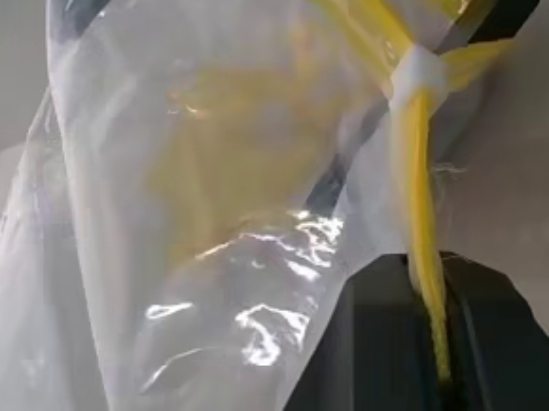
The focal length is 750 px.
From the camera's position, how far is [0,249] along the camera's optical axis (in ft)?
0.897

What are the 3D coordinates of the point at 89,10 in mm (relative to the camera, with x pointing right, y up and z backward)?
(-47, 50, -198)

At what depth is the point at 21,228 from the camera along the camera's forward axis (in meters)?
0.270

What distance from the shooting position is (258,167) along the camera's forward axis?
0.622 ft

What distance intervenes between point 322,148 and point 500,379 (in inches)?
4.59

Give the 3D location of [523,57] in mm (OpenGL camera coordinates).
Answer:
(59, 35, -173)

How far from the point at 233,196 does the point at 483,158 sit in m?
0.064

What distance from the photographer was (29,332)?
0.772 ft

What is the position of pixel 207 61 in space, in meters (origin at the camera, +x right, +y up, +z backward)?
(-0.017, 0.037, -0.195)

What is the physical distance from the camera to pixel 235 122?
0.635 feet

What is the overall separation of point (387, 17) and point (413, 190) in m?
0.054

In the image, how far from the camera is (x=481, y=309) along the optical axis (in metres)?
0.074

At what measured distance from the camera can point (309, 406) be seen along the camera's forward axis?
68 millimetres

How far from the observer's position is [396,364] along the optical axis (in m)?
0.068

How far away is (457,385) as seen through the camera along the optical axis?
0.228ft
